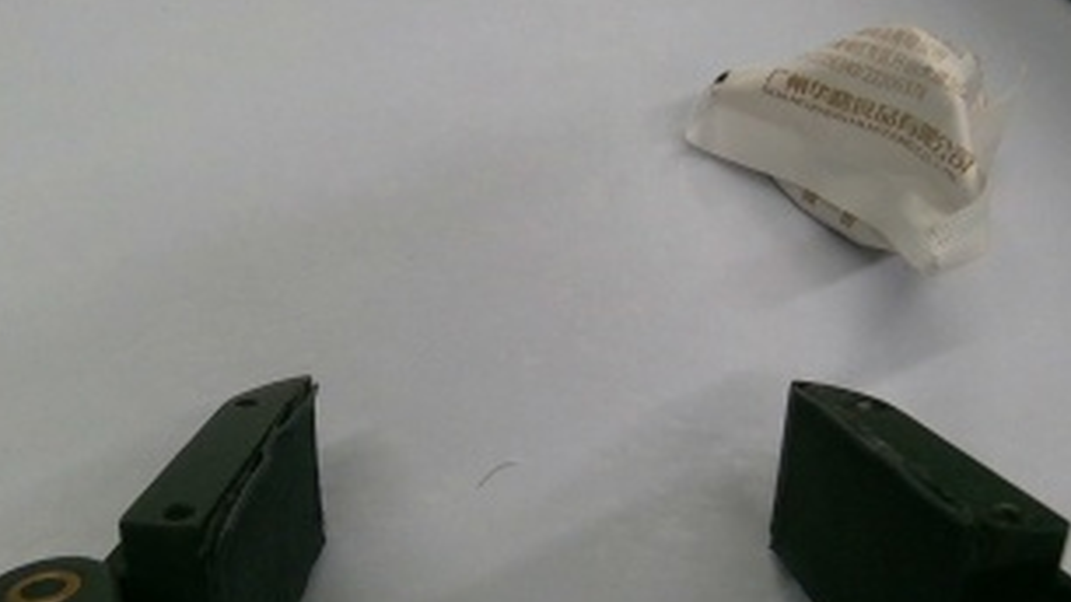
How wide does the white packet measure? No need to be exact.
0.04 metres wide.
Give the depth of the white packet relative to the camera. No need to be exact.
0.11 metres, roughly.
